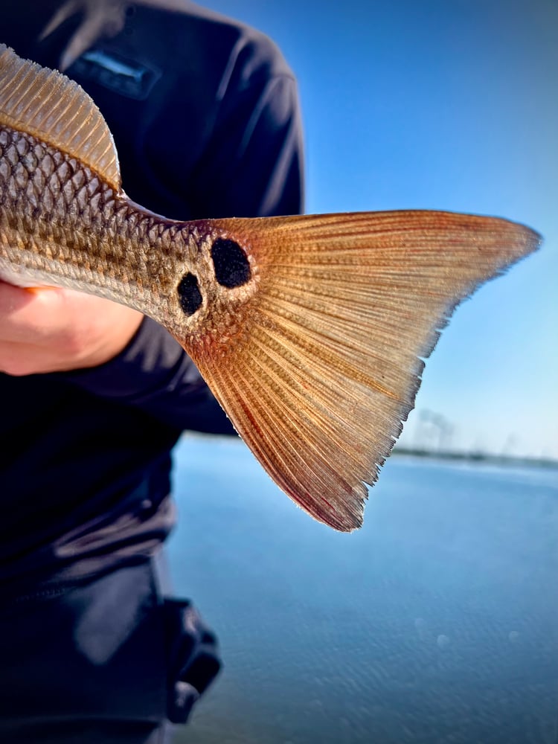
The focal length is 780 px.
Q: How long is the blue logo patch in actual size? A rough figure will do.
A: Around 7 centimetres
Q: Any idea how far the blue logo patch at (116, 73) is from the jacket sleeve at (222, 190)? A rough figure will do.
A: Around 14 centimetres
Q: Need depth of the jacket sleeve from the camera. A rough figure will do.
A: Around 73 centimetres
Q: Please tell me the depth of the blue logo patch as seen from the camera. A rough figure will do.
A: Around 68 centimetres
